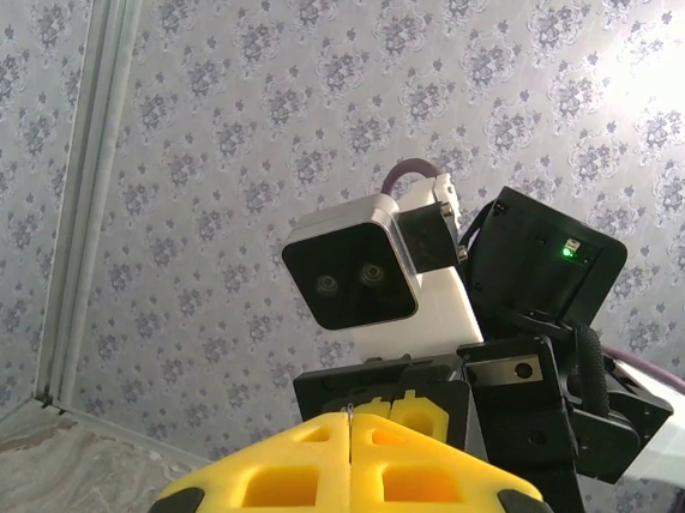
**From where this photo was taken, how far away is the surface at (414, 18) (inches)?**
23.0 in

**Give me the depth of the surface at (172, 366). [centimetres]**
76.6 cm

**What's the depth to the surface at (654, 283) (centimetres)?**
63.4 cm

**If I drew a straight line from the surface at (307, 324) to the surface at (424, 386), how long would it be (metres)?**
0.566 m

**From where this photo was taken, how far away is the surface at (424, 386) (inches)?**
6.3 in

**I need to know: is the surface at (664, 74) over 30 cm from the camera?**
yes

